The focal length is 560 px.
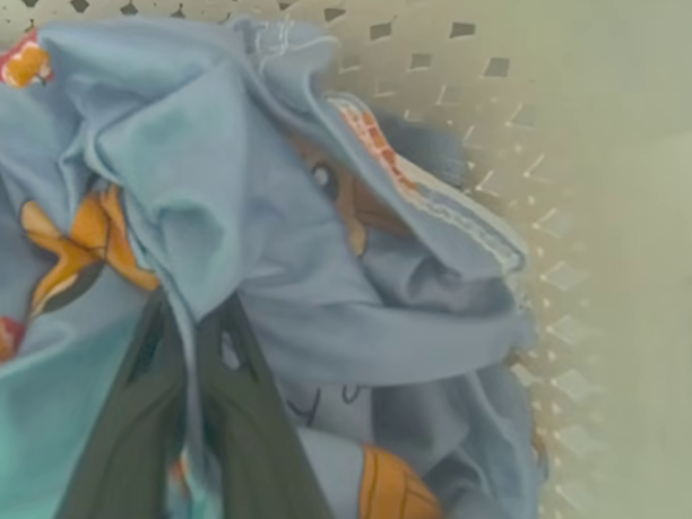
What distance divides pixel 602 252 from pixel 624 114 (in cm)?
2.6

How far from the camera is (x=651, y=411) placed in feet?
0.371

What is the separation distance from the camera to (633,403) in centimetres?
11.6

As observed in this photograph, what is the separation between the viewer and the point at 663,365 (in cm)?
11.0

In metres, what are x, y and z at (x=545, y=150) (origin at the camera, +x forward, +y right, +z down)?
(0.117, 0.037, -0.021)

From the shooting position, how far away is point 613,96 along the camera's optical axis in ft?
0.334

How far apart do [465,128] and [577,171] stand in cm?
2.5

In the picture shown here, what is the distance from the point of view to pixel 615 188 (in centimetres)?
10.8

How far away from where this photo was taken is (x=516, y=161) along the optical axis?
123 millimetres

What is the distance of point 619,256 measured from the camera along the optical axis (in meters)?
0.111

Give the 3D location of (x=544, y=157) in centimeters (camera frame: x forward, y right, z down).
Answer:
(11.8, 3.7, -2.0)

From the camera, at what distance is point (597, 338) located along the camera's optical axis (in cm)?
11.9

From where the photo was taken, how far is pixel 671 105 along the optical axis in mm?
97

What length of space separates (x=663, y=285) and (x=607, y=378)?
0.89 inches

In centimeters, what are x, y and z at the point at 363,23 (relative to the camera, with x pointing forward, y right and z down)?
(11.9, 0.4, -5.1)
